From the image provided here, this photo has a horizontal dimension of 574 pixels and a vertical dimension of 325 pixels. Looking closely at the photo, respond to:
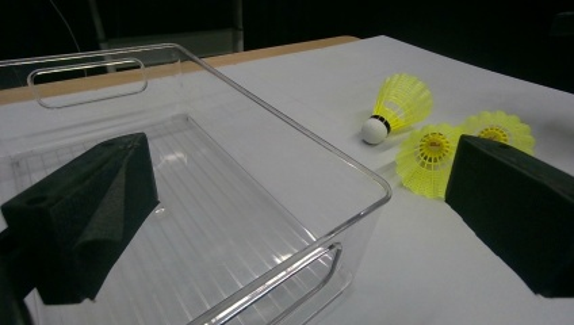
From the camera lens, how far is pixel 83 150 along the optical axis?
0.264 metres

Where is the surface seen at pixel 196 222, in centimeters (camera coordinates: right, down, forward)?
(-6.4, 4.3, 20.9)

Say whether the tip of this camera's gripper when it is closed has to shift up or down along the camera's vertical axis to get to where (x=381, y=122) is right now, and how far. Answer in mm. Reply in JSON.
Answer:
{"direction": "up", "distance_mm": 36}

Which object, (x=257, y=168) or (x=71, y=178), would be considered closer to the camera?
(x=71, y=178)

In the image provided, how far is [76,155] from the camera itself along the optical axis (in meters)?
0.258

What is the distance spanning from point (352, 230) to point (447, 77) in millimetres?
494

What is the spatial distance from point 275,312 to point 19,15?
1.391 meters

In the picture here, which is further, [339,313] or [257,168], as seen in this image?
[257,168]

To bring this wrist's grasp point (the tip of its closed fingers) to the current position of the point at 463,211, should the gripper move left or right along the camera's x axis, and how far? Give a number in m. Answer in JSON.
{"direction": "right", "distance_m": 0.045}

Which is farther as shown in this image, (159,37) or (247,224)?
(159,37)

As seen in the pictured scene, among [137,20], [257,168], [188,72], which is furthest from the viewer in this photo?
[137,20]

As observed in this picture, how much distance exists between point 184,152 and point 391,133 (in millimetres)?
224

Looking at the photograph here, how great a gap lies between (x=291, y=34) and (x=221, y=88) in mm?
1503

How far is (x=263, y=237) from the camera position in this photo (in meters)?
0.203

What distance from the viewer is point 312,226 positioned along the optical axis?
0.211 metres

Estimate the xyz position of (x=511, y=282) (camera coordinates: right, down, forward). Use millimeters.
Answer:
(147, 78, 191)

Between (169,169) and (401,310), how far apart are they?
0.666ft

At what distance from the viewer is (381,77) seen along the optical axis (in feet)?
1.566

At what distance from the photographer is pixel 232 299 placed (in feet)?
0.298

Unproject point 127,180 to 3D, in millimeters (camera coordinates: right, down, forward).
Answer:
(-38, 4, 70)

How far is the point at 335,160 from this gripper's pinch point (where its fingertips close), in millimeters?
56

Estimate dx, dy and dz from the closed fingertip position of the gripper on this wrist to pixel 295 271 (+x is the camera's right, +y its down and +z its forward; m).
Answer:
(-0.002, 0.044, -0.001)

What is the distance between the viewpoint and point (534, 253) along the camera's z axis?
0.063 meters

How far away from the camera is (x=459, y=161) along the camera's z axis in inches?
3.25

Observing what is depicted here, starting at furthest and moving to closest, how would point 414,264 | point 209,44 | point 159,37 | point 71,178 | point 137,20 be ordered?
point 209,44 > point 159,37 > point 137,20 > point 414,264 > point 71,178

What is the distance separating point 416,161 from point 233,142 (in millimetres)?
165

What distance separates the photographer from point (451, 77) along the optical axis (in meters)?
0.513
